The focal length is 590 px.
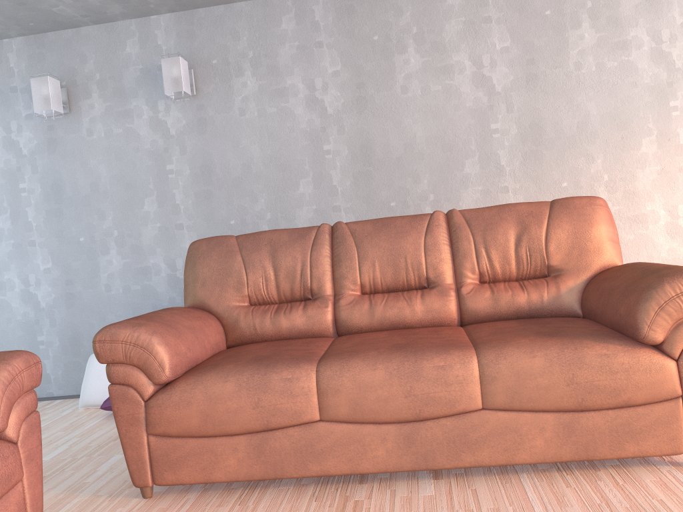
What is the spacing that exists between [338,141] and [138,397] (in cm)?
217

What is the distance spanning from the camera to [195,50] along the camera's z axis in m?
3.85

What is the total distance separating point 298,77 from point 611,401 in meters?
2.72

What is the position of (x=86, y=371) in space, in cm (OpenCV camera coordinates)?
(-162, 73, 376)

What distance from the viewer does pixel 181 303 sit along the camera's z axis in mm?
3924

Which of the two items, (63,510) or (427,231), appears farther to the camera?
(427,231)

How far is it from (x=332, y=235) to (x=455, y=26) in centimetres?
171

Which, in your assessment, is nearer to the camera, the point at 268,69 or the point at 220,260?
the point at 220,260

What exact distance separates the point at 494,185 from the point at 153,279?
2.30 metres

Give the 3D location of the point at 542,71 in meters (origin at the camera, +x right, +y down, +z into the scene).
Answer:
(1.23, -1.13, 3.61)

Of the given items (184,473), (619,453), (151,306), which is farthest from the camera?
(151,306)

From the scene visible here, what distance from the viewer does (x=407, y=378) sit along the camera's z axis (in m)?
2.01

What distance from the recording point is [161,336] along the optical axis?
2176mm

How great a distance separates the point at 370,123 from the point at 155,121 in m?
1.42

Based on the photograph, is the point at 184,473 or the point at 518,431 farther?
the point at 184,473

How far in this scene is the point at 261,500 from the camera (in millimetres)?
2056

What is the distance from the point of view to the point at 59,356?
4.04 metres

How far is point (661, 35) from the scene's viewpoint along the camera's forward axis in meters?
3.53

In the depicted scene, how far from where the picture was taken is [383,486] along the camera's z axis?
2065 millimetres

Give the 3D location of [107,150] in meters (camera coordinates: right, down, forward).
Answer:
(-1.56, -0.71, 3.95)

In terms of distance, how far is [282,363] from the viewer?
7.04 feet

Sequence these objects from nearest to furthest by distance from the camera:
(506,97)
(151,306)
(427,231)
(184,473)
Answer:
(184,473)
(427,231)
(506,97)
(151,306)

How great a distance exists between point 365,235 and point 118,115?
83.7 inches
